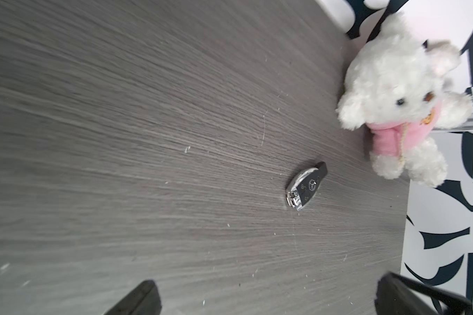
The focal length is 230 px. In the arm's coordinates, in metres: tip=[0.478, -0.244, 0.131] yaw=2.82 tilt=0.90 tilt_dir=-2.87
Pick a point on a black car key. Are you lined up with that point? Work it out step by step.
Black car key: at (304, 184)
Spot straight below the gripper: (156, 234)
Gap right in the picture ≈ 0.175 m
Gap up in the picture ≈ 0.021 m
Picture right, in the arm's axes = (cos(yaw), sin(yaw)) = (cos(2.82), sin(2.82)) = (-0.949, 0.316)
Picture up, in the arm's axes = (-sin(yaw), cos(yaw)) = (-0.316, -0.949)
Move = gap right × picture right + gap up × picture up = 0.175 × (-0.949, 0.316) + 0.021 × (-0.316, -0.949) = (-0.173, 0.035) m
New position = tip + move = (0.478, -0.244) + (-0.173, 0.035) = (0.305, -0.209) m
Distance to move = √((-0.173)² + 0.035²) = 0.177 m
Lined up (within 0.02 m)? 0.177 ≥ 0.02, so no
